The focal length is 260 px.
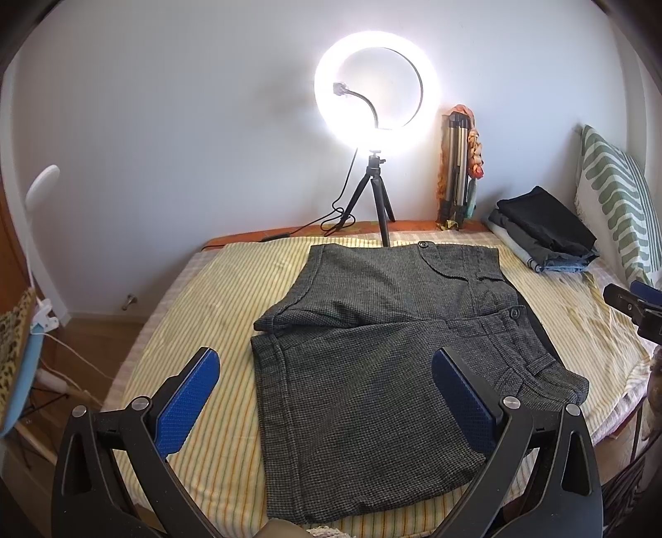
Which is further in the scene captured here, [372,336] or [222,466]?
[372,336]

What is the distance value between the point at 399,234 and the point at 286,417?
0.443m

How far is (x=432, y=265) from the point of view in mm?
398

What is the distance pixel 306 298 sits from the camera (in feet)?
1.141

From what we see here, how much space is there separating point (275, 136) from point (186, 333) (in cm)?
44.6

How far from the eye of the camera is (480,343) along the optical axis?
0.261 metres

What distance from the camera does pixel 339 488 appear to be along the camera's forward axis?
149 mm

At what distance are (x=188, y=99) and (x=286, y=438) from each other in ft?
2.226

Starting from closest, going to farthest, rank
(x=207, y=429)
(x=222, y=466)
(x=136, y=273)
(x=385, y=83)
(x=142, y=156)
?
(x=222, y=466), (x=207, y=429), (x=385, y=83), (x=142, y=156), (x=136, y=273)

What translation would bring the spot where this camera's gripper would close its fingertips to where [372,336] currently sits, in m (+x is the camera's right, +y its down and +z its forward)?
(0.052, 0.037, 0.151)

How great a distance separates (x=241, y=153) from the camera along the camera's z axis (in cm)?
52.4

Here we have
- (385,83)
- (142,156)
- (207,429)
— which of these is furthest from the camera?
(142,156)

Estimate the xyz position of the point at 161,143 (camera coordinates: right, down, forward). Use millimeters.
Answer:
(-423, -333, 484)

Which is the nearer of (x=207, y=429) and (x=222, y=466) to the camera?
(x=222, y=466)

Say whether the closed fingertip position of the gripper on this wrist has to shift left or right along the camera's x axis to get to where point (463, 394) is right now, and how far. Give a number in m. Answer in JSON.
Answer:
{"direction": "right", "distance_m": 0.047}

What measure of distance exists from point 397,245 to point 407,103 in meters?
0.315

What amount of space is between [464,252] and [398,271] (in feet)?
0.472

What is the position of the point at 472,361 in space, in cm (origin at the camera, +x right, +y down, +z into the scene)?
(16.7, 10.0, 24.3)

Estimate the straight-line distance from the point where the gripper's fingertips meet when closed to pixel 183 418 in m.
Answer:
0.082

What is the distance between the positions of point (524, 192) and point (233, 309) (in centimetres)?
82.3

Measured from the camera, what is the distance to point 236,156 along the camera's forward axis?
0.526 m

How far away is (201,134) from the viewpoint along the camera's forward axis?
487 millimetres

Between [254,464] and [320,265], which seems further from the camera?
[320,265]

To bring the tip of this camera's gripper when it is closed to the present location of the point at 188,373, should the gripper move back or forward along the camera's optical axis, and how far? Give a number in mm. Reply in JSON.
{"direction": "back", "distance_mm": 52}

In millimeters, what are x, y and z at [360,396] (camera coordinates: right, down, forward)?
(33, 116, 219)

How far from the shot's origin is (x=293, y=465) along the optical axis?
0.557 feet

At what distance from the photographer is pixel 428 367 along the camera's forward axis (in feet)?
0.773
